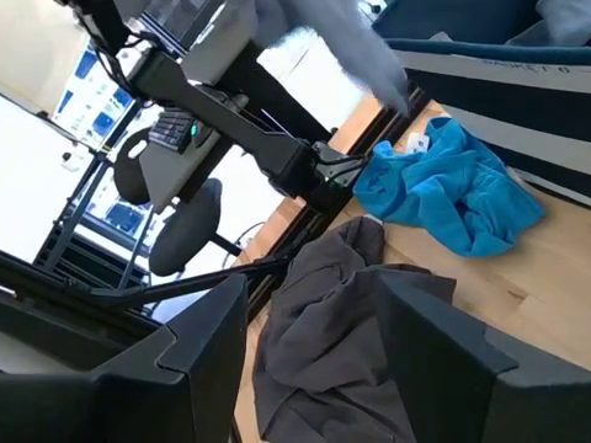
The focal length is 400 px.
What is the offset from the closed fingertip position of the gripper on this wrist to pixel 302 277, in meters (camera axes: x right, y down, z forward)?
(0.004, 0.064, 0.480)

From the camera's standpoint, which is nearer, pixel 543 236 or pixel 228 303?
pixel 228 303

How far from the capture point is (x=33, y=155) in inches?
100.44

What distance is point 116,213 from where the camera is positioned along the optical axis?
3019 millimetres

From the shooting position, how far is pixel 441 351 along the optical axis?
7.3 centimetres

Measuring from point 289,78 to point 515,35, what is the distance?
3.274m

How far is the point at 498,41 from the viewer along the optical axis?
402 mm

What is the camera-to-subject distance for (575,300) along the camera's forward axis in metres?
0.375

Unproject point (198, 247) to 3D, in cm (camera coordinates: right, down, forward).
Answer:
(-39.2, 10.7, 159.1)

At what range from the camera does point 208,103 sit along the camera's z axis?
60.4cm

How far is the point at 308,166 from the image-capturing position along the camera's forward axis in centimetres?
64.1

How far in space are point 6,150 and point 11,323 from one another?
3.564ft

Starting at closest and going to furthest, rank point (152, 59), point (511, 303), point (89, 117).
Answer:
1. point (511, 303)
2. point (152, 59)
3. point (89, 117)

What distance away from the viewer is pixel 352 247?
1.862 feet

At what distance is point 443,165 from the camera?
503 millimetres

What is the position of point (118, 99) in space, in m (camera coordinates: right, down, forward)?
(-1.352, -0.936, 2.966)

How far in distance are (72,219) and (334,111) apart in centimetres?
191.5

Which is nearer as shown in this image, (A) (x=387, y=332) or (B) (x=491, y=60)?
(A) (x=387, y=332)

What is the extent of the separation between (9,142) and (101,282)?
3.568 feet

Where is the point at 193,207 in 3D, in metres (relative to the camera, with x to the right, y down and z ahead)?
(-0.439, -0.061, 1.693)

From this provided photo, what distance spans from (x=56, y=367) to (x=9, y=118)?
5.533 ft

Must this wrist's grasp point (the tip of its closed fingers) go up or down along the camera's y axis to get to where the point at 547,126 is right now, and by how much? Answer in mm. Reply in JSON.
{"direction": "up", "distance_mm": 87}

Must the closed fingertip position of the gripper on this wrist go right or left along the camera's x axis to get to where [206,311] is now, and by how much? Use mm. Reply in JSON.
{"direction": "left", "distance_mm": 23}

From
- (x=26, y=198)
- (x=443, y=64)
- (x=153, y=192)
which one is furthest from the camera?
(x=26, y=198)

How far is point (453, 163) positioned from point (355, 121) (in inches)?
13.82

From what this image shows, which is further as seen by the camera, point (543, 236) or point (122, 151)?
point (122, 151)

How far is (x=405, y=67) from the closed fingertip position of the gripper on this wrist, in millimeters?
316
